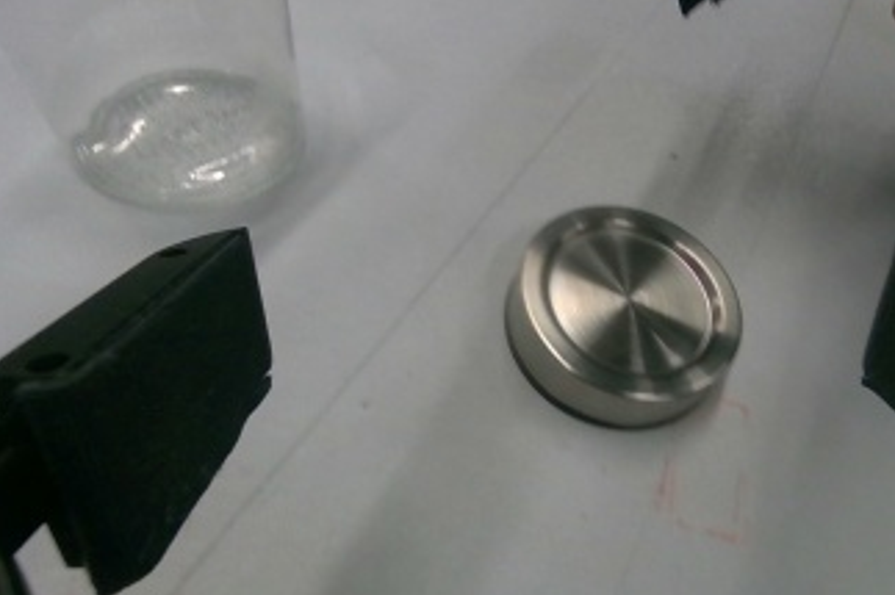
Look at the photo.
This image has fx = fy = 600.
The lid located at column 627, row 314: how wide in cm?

Probably around 6.8 cm.

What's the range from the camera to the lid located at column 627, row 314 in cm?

Looks like 18.2 cm.

